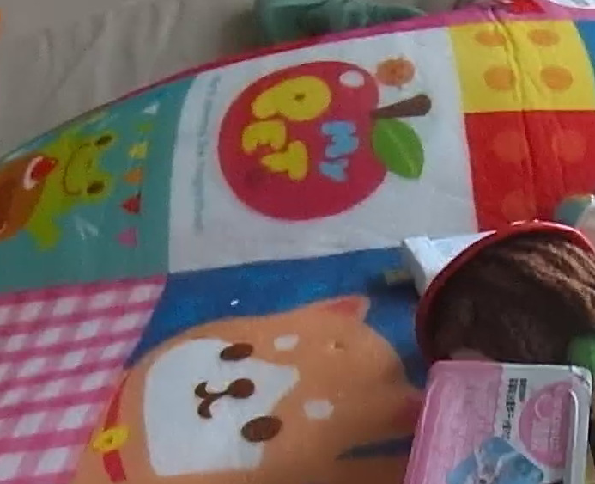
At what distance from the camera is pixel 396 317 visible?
12.09 inches

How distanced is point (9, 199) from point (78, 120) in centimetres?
9.3

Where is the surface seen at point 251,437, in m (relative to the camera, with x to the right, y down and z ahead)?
(-0.019, 0.074, 0.240)

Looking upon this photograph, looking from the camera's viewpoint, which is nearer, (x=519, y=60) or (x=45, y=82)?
(x=519, y=60)

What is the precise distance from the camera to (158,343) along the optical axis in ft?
1.085

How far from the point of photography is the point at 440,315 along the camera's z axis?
0.688 feet

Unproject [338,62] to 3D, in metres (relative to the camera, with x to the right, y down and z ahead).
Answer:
(0.025, -0.131, 0.456)

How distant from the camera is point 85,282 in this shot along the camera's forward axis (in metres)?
0.412

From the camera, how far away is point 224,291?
371 millimetres

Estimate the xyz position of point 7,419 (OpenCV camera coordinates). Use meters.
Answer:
(-0.153, 0.082, 0.297)

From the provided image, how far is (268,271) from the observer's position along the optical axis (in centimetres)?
38.4

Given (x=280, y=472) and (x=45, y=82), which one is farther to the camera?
(x=45, y=82)

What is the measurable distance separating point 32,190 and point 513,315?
38.7 centimetres

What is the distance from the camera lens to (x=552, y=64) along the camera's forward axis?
1.381 ft

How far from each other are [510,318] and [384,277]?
15.2 centimetres

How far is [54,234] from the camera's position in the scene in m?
0.430

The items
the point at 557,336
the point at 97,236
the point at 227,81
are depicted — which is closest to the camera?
the point at 557,336

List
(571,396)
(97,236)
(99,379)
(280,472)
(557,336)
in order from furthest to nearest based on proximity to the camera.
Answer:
1. (97,236)
2. (99,379)
3. (280,472)
4. (557,336)
5. (571,396)

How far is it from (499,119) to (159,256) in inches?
9.44

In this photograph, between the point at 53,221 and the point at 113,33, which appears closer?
the point at 53,221

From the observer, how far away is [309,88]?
44.5 cm

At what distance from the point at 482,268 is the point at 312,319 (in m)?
0.133

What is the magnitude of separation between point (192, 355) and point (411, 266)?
4.78 inches
